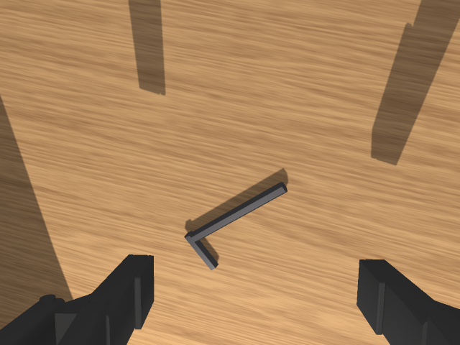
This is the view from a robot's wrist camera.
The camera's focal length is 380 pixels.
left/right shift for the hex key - Left by 1.2 cm
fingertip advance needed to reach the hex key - 3.7 cm
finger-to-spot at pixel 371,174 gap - 7.5 cm
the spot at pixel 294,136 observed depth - 18.2 cm
